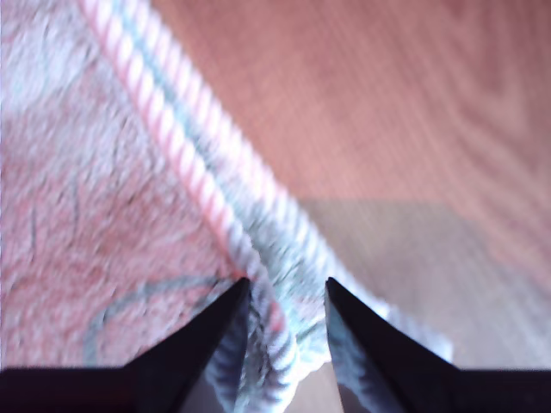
So how far away from us is the surface at (27, 360) in this picture (centimeters)?
Answer:
approximately 13.8 cm
Which object lies further away from the lens, the surface at (231, 354) or the surface at (510, 35)?
Answer:
the surface at (510, 35)
How far away from the viewer does the surface at (257, 148) sit (centimeters)?
Answer:
approximately 14.7 cm
the depth at the surface at (253, 138) (centimeters)?
Answer:
approximately 14.6 cm
Estimate the distance between the camera and the surface at (374, 288). Use centimeters.
Answer:
approximately 15.4 cm
depth from camera for the surface at (74, 358)
Use centimeters.
Answer:
approximately 14.1 cm
how far between the surface at (253, 138) and the surface at (257, 148)
Use centimeters.
Answer:
approximately 0.4 cm
